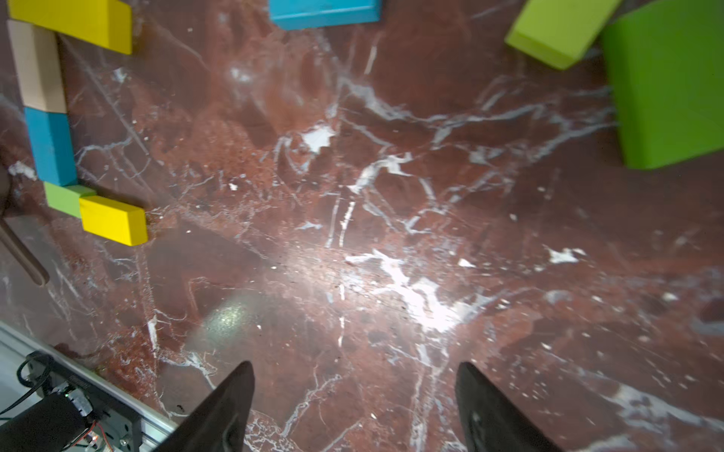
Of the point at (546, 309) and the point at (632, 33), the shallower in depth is the point at (632, 33).
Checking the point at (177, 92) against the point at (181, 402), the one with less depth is the point at (177, 92).
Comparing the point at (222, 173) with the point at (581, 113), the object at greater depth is the point at (222, 173).
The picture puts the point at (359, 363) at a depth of 20.1 centimeters.
